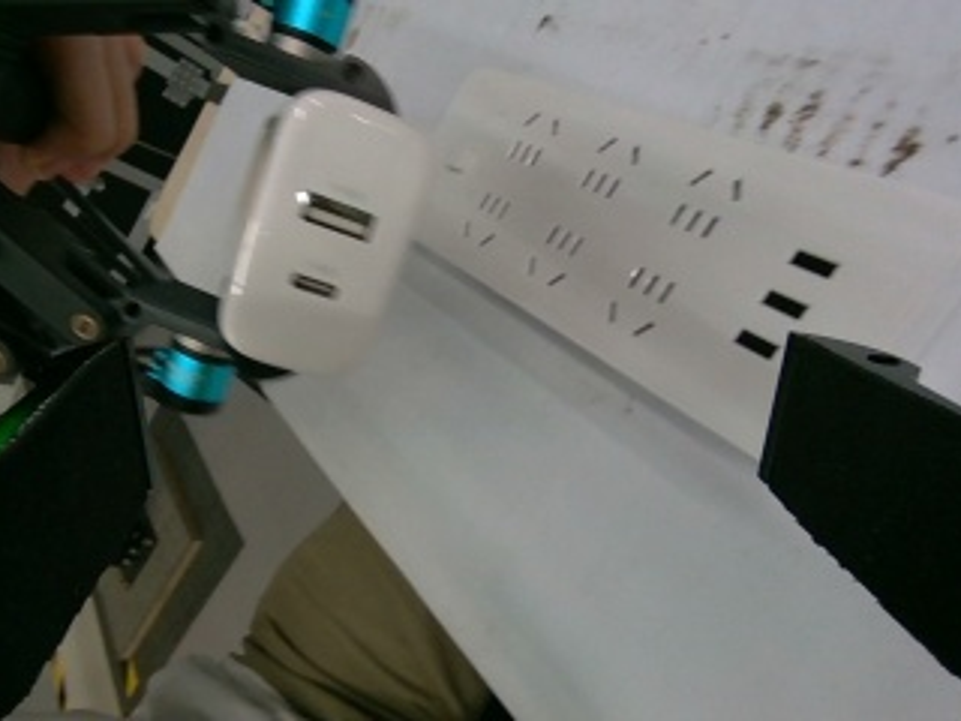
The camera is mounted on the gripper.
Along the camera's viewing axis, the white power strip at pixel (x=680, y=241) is 22.0 centimeters out.
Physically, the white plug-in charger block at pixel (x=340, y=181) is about 5.0 centimeters in length.
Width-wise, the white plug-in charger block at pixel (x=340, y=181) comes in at 2.9 centimeters.
